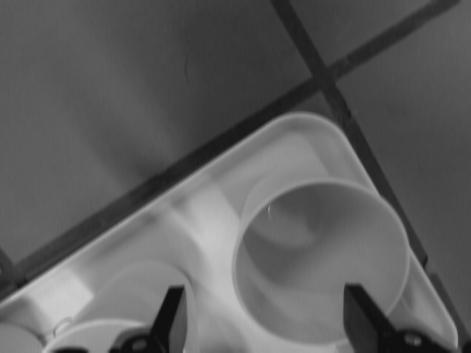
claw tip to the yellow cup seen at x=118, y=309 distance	3 inches.
